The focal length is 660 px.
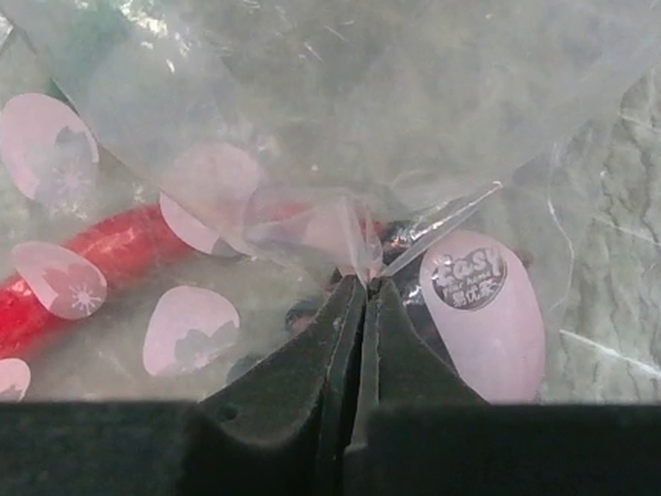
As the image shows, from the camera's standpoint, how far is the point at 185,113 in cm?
21.2

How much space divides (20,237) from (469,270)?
146mm

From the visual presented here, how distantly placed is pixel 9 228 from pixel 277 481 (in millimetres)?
202

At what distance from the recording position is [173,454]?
0.034 m

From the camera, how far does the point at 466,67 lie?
21.2cm

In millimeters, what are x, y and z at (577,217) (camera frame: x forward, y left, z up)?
(212, -82, 10)

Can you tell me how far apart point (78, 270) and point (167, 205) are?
3.2cm

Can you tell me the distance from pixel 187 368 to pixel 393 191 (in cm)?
8.4

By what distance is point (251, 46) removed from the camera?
0.218m

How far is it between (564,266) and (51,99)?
6.80 inches

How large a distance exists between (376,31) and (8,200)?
130 millimetres

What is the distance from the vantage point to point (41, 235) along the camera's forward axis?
219 millimetres

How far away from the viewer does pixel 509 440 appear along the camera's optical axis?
3.2cm

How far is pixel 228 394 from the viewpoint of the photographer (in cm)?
8.6

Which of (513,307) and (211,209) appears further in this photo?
(211,209)

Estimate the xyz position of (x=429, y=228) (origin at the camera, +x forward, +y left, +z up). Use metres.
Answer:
(0.200, -0.030, 0.006)

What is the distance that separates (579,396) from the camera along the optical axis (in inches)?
8.54

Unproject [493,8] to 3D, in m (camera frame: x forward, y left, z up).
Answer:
(0.209, -0.054, 0.079)

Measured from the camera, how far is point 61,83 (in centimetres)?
21.4

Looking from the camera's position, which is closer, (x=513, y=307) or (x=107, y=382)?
(x=513, y=307)
